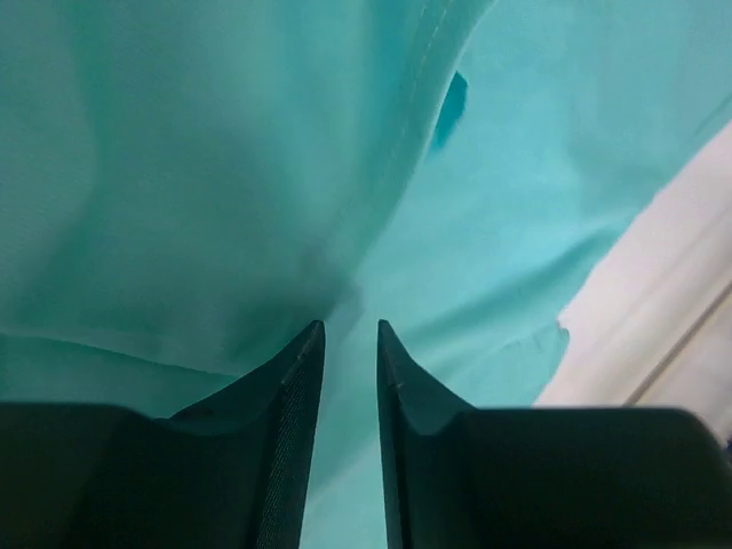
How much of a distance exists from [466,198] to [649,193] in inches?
5.42

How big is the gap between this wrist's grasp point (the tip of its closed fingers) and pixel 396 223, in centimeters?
4.2

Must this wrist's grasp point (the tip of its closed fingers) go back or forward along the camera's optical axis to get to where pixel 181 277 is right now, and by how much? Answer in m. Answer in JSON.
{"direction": "back", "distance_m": 0.026}

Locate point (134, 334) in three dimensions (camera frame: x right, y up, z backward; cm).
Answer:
(-6.4, -1.5, -12.3)

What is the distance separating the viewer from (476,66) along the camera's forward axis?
14.9 centimetres

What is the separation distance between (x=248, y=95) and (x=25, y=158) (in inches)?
2.02

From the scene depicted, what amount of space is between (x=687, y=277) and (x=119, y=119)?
0.35m

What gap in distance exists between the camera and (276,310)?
148 millimetres

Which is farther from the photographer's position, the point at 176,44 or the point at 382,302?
the point at 382,302

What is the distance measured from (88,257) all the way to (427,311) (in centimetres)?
12.5

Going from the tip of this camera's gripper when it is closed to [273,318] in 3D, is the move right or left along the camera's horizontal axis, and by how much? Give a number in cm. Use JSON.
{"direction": "left", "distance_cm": 2.4}

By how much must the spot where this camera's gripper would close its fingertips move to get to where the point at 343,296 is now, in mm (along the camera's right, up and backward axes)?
(-2, 10, -11)

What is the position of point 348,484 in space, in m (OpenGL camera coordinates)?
(-0.008, -0.094, -0.205)

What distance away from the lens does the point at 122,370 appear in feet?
0.42

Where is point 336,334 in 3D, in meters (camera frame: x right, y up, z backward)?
(-0.011, -0.021, -0.168)

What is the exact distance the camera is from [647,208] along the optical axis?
0.25 metres

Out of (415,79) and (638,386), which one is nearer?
(415,79)

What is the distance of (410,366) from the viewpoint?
104 millimetres

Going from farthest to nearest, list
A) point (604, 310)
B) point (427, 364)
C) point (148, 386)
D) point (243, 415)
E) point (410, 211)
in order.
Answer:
point (604, 310) → point (427, 364) → point (410, 211) → point (148, 386) → point (243, 415)

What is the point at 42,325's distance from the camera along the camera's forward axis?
109 millimetres

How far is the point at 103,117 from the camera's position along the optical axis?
99 mm

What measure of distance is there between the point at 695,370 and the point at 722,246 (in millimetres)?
126

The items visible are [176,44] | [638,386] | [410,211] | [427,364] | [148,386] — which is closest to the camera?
[176,44]

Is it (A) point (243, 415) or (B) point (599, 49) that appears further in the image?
(B) point (599, 49)

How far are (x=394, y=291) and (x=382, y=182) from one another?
4.4 cm

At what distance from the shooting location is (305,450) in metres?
0.12

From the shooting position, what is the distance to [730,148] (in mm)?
271
